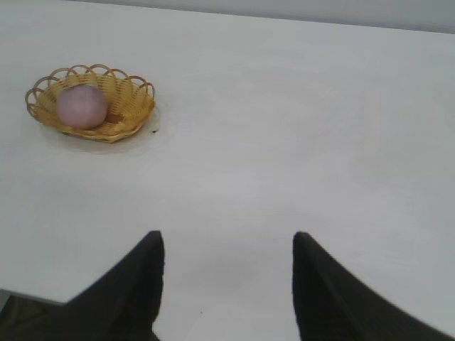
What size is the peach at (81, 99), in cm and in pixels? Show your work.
Real size ≈ 5.5 cm
Opposite edges: (81, 84), (81, 128)
Size in pixels = 128 - 84 = 44 px
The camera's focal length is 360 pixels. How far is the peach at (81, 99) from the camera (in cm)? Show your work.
Distance = focal length · real size / size in pixels = 360 · 5.5 / 44 = 45.0 cm
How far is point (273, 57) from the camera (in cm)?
58.4
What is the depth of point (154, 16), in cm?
67.7
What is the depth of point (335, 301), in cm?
8.1
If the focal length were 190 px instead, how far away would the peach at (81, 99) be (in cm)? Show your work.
Distance = focal length · real size / size in pixels = 190 · 5.5 / 44 = 23.8 cm
